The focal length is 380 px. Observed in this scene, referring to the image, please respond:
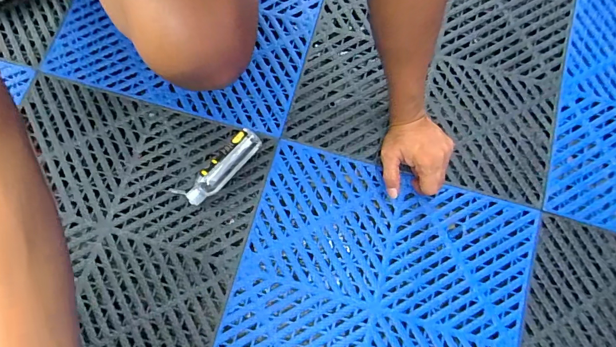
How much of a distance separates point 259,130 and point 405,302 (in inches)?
12.97

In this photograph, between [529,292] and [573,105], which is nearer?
[529,292]

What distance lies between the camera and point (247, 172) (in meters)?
0.568

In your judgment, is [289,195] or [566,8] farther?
[566,8]

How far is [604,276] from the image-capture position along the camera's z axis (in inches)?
20.72

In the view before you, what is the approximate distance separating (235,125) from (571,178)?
1.671 ft

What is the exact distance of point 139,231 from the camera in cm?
54.0

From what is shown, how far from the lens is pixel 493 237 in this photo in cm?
54.6

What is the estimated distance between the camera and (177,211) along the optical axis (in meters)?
0.551

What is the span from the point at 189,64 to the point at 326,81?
0.314 meters

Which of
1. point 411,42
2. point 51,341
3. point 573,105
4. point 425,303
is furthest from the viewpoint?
point 573,105

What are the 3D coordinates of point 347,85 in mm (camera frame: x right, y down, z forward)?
(62, -140, 598)

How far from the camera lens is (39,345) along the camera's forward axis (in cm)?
20.4

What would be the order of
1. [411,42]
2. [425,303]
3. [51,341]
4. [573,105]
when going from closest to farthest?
[51,341] → [411,42] → [425,303] → [573,105]

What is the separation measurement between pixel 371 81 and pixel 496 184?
0.800 feet

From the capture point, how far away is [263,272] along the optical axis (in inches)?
20.89

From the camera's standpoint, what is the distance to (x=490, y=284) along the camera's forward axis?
20.81 inches

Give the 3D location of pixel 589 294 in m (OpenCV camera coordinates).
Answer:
(0.387, 0.166, 0.521)

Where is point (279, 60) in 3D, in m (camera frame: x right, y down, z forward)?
(-0.046, -0.181, 0.607)

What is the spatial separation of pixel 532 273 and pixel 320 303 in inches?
11.78

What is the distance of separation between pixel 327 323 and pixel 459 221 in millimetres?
238

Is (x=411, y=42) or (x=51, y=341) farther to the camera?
(x=411, y=42)

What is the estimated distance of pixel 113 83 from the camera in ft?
1.966
